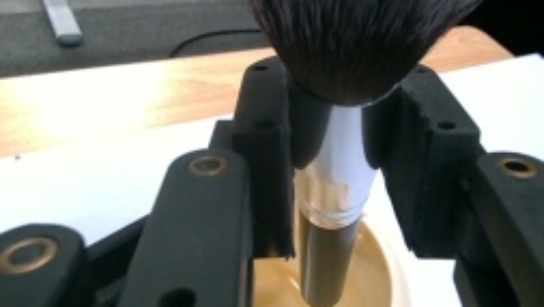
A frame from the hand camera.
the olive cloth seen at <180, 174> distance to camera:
not in the image
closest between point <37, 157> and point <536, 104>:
point <37, 157>
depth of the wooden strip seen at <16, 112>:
0.342m
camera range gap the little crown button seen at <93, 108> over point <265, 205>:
little crown button not found
